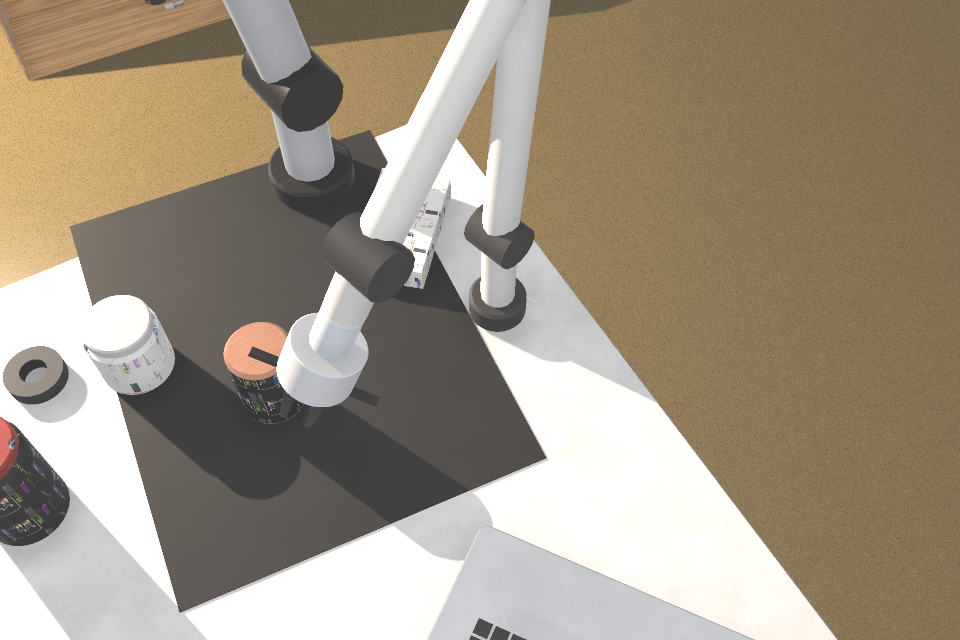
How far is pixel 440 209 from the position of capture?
4.132 feet

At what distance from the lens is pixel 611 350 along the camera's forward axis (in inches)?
46.68

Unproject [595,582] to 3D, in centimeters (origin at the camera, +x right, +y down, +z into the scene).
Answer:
(12.0, 27.4, 101.6)

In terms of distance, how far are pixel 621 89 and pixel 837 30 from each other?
0.628m

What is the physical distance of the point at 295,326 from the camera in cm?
90.6

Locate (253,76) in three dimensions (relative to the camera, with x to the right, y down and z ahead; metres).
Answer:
(-0.270, -0.291, 1.164)

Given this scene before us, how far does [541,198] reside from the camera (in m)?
2.254

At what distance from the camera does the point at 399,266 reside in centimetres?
81.2

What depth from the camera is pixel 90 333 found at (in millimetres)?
1084

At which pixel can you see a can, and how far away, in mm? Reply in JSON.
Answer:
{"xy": [257, 374], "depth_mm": 1038}

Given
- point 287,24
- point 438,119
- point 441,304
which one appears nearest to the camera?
point 438,119

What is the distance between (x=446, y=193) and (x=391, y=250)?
1.623ft

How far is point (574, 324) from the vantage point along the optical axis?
3.958ft

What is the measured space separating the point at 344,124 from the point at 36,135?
74.5 cm

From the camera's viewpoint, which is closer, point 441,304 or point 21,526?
point 21,526

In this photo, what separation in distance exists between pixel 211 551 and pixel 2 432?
24.4cm

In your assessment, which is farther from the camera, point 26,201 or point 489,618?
point 26,201

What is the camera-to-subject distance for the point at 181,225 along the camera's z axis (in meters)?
1.290
